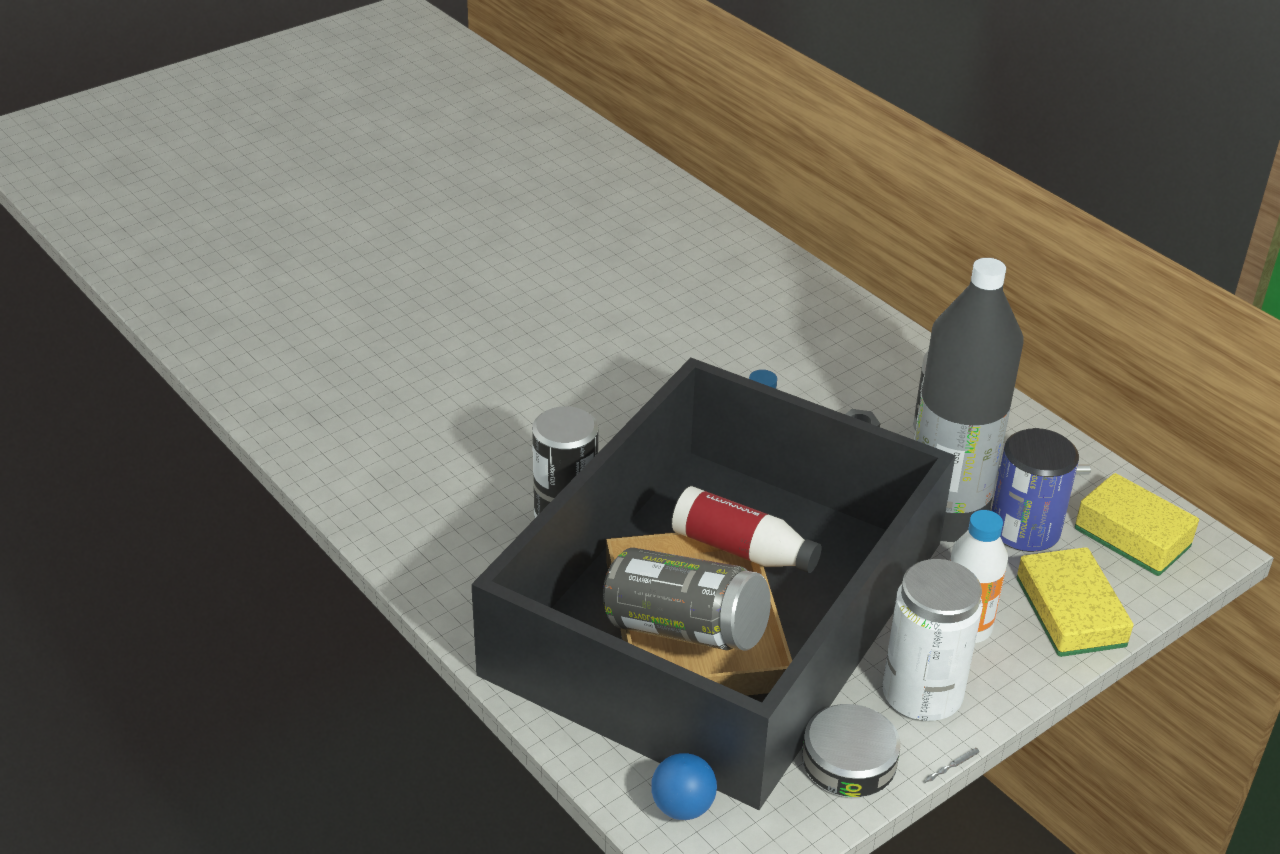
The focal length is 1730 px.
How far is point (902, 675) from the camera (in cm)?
156.6
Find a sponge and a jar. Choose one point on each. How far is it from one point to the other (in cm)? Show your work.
Sponge: at (1074, 602), depth ~ 167.3 cm
Jar: at (686, 599), depth ~ 154.0 cm
Offset in the image plane ~ 37.9 cm
Depth offset = 167.3 - 154.0 = 13.3 cm
Straight-line distance = sqrt(offset in the image plane**2 + depth offset**2) = sqrt(37.9**2 + 13.3**2) = 40.2 cm
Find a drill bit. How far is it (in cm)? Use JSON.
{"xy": [953, 764], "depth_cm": 155.0}
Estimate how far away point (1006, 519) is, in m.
1.758
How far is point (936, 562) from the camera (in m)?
1.551
